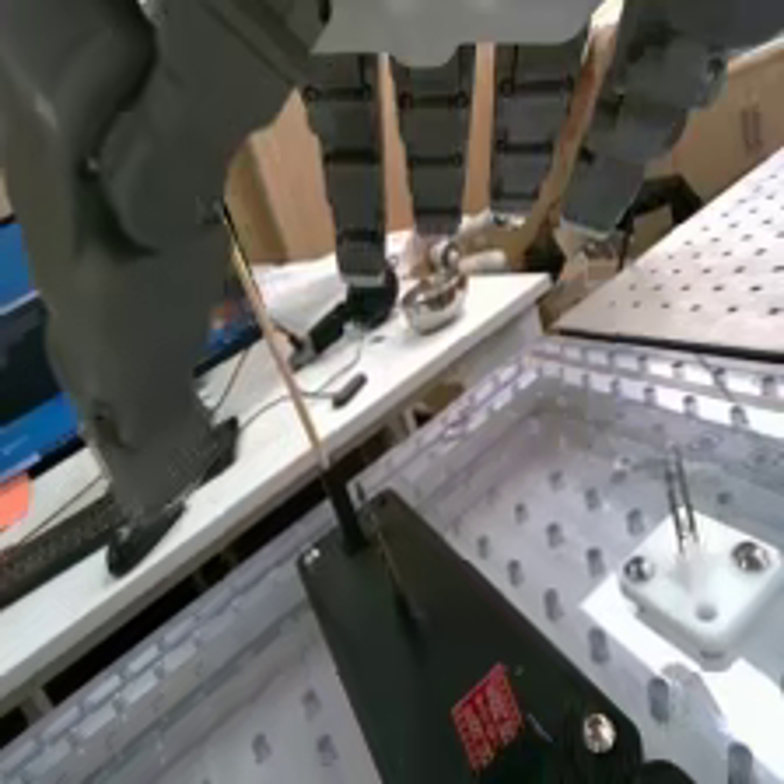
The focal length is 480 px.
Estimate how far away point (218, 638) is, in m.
0.28
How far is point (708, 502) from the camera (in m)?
0.20
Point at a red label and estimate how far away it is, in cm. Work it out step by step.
Position in the image: (488, 719)
Opposite edges: (466, 695), (510, 740)
Apparent size = √((510 - 466)² + (740 - 695)²) = 63 px
Real size ≈ 1.8 cm
Distance from the camera = focal length × real size / apparent size = 480 × 1.8 / 63 = 13.7 cm
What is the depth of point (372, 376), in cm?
73.8
